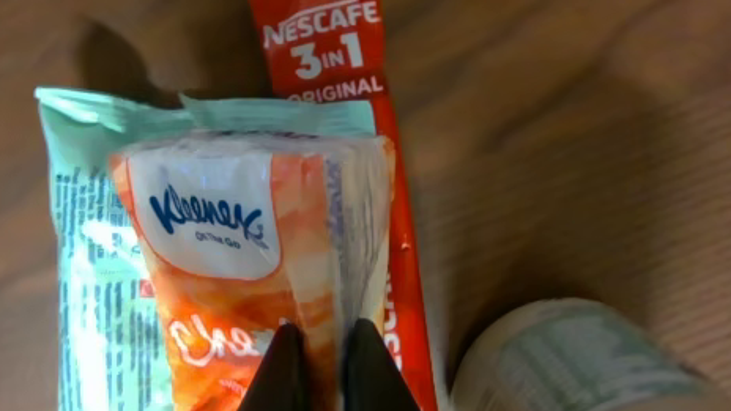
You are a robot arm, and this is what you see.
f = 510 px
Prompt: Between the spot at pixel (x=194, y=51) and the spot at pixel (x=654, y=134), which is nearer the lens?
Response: The spot at pixel (x=194, y=51)

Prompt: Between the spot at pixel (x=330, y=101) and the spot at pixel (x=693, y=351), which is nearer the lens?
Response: The spot at pixel (x=330, y=101)

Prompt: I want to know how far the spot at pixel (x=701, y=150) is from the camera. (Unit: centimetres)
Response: 16.2 cm

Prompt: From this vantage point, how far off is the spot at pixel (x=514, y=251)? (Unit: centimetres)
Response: 16.2 cm

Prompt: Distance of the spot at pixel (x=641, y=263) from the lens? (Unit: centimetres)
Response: 17.0 cm

